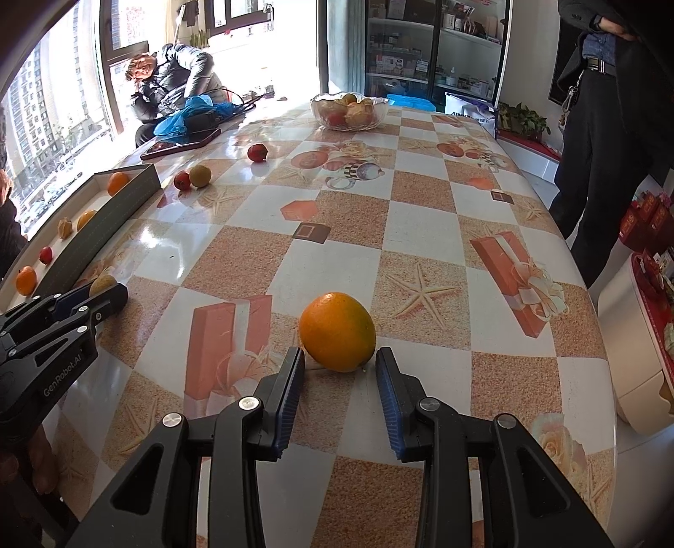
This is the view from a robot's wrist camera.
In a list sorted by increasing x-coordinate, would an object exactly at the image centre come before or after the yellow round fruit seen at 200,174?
After.

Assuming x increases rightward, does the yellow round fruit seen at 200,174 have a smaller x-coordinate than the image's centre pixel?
Yes.

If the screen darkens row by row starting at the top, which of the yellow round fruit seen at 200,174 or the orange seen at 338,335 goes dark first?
The yellow round fruit.

